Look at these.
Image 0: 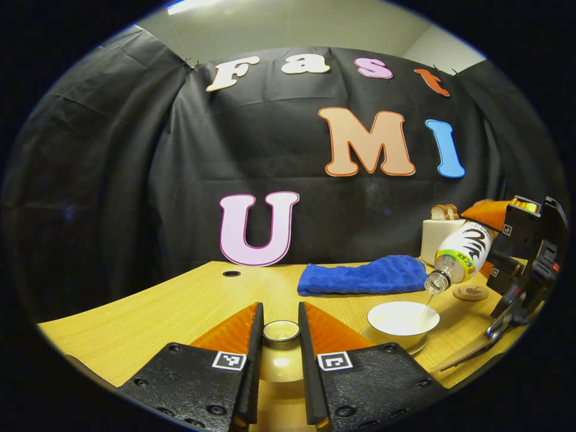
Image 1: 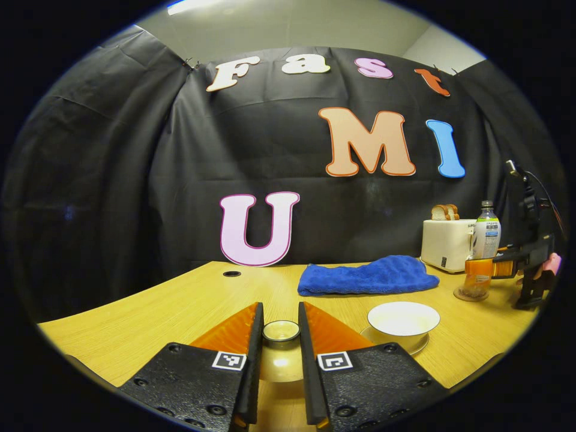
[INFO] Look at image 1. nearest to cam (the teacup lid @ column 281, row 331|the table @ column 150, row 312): the teacup lid
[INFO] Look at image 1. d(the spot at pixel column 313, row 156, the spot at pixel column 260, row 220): 13.9 inches
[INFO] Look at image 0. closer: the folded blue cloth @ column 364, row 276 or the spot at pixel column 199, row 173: the folded blue cloth @ column 364, row 276
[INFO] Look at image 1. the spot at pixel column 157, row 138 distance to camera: 23.4 inches
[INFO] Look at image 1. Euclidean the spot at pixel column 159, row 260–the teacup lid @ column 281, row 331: 27.1 inches
